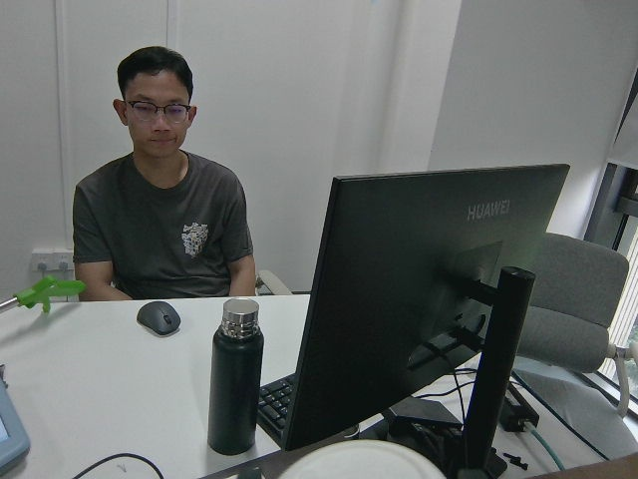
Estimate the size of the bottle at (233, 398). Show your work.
Real span ≈ 23.2 cm
Opposite edges: (229, 454), (241, 298)
Apparent span = √((241 - 229)² + (454 - 298)²) = 156 px
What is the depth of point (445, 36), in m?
1.688
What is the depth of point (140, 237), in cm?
122.9
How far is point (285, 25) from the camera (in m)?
2.118
